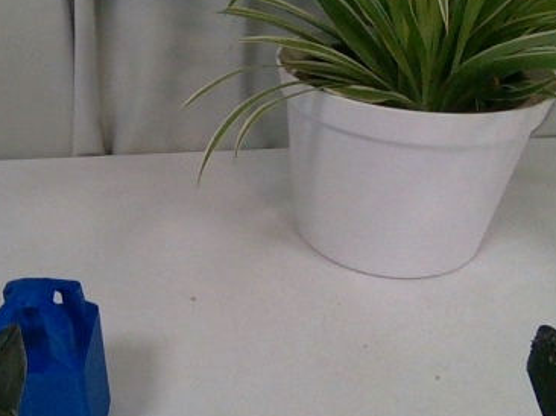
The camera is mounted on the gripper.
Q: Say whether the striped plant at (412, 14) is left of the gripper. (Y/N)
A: N.
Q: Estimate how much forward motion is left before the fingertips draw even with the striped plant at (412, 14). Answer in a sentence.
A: Along the gripper's pointing direction, the striped plant at (412, 14) lies ahead of the fingertips by 300 millimeters.
